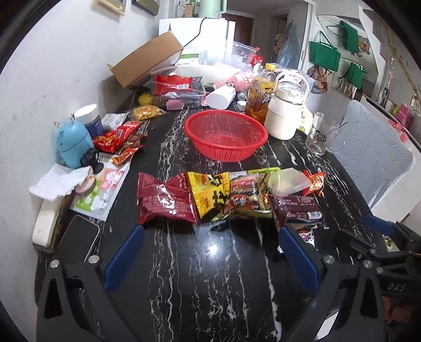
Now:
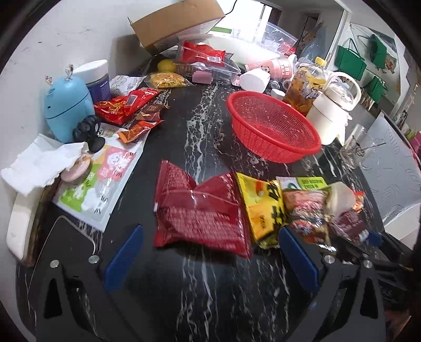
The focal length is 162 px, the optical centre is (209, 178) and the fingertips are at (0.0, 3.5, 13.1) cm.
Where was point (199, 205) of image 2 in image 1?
[161, 193]
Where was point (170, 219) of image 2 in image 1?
[144, 204]
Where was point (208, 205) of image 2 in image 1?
[167, 193]
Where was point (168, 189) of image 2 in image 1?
[142, 188]
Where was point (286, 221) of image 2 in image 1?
[228, 200]
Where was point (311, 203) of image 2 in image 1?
[245, 182]
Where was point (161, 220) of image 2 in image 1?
[141, 209]
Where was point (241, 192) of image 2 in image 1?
[191, 184]
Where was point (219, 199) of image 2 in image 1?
[174, 188]
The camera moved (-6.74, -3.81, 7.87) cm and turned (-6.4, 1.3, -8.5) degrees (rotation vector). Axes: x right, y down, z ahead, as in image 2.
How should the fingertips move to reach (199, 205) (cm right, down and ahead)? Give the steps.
Match in image 1: (161, 193)
Lens distortion: too large to triangulate
Depth ≈ 13.9 cm
Right of the camera = (x - centre x) × depth / focal length = (199 - 209) × 13.9 / 162 = -0.9 cm
Down from the camera = (y - centre y) × depth / focal length = (205 - 178) × 13.9 / 162 = 2.3 cm
From the fingertips = (right, down, depth) - fingertips = (-0.9, 2.3, 13.9) - (0.0, 3.5, 13.1) = (-0.9, -1.2, 0.8) cm
Is that point where the fingertips would close? maybe
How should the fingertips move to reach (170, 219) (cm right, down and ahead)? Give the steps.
Match in image 1: (144, 204)
Lens distortion: small
Without the rotation = (144, 204) rotated by (6.4, -1.3, 8.5) degrees = (138, 176)
Shift in y = 176 - 219 = -43 px
Pixels from centre = 176 - 178 = -2 px
Depth = (focal length × move down - pixels from centre × move ahead) / shift = (162 × (-3.81) - (-2) × 7.87) / (-43) = (-617.22 - (-15.74)) / (-43) = -601.48 / (-43) = 14.0 cm
Right of the camera ≈ -3.5 cm
Down from the camera ≈ 3.7 cm
From the fingertips = (right, down, depth) - fingertips = (-3.5, 3.7, 14.0) - (0.0, 3.5, 13.1) = (-3.5, 0.2, 0.9) cm
Is that point where the fingertips would close? maybe
